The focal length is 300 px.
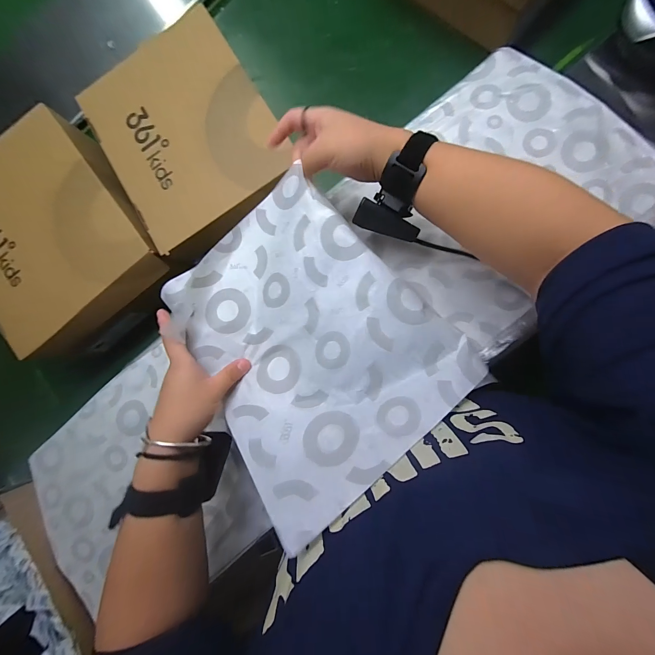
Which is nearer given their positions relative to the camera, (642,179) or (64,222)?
(642,179)

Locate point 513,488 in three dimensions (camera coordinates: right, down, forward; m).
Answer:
(0.107, 0.092, 0.170)

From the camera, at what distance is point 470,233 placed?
270 millimetres

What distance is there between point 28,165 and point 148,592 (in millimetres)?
559

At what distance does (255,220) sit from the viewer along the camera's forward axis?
0.322 meters

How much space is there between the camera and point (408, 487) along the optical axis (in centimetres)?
19.9

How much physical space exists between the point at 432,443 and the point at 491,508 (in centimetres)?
5.8

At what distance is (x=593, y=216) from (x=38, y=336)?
65.5 cm

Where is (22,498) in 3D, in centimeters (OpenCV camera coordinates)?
(-40.4, 22.6, 39.3)

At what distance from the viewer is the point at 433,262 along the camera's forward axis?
14.34 inches

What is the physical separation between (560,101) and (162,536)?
0.612 meters

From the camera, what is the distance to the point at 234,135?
0.413 meters

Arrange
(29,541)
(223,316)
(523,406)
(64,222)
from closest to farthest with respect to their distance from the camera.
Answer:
(523,406)
(223,316)
(29,541)
(64,222)

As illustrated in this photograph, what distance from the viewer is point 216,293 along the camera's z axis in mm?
319

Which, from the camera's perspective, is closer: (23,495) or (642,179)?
(642,179)

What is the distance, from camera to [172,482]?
25.5cm

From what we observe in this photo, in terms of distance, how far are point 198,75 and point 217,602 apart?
0.628 metres

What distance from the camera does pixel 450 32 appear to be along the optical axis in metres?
0.479

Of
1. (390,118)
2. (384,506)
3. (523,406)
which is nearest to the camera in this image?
(384,506)

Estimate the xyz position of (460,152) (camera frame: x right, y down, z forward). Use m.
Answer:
(0.115, -0.152, 0.258)

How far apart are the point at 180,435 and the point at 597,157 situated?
52.9 cm

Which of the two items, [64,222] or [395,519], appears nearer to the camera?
[395,519]

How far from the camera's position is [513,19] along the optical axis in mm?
412
